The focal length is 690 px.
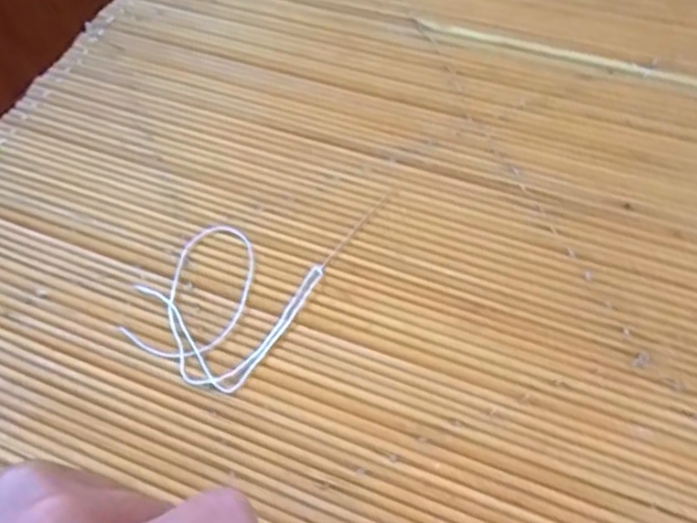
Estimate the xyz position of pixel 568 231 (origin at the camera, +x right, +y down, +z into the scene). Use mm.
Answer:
(105, -14, 329)

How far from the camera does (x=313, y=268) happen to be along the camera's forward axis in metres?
0.326

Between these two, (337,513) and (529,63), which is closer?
(337,513)

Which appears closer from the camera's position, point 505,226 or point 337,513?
point 337,513

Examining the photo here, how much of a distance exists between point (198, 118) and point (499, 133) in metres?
0.169

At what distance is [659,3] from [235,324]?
31.8cm

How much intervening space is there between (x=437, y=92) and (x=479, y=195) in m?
0.076

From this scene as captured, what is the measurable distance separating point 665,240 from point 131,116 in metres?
0.290

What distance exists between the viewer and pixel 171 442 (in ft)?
0.938

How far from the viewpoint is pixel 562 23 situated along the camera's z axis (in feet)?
1.355

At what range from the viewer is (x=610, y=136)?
35.9cm

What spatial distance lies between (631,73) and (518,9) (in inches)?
3.26

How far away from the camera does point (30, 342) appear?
31.4 cm

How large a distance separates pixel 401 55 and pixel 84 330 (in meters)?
0.234

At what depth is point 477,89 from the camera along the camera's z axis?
388 millimetres

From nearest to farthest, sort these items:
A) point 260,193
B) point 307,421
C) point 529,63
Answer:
1. point 307,421
2. point 260,193
3. point 529,63

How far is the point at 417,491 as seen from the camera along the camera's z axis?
0.873 ft

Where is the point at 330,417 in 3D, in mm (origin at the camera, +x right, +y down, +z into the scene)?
(-7, 65, 286)

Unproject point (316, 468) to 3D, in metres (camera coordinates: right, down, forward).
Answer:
(-0.013, 0.082, 0.274)

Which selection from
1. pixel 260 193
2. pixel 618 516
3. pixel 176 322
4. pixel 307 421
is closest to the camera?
pixel 618 516

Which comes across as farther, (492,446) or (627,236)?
(627,236)

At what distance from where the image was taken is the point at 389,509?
26.3 centimetres

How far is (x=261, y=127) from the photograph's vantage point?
38.2 centimetres
